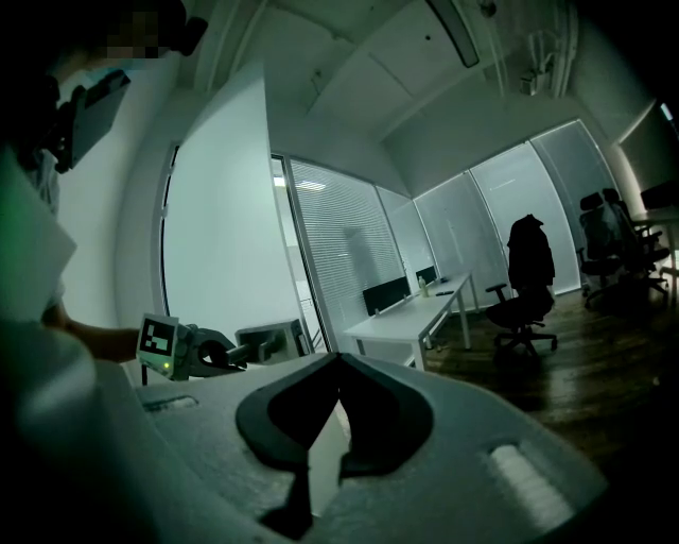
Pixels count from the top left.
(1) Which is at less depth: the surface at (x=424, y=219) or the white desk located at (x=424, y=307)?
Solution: white desk located at (x=424, y=307)
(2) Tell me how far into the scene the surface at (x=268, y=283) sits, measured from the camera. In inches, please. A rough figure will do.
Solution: 36
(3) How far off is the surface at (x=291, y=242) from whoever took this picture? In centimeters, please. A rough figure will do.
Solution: 107
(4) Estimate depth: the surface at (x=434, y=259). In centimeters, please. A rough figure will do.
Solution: 260
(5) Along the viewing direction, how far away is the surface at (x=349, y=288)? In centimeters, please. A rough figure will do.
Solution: 131
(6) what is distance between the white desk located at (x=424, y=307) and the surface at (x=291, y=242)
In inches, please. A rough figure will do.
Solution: 43
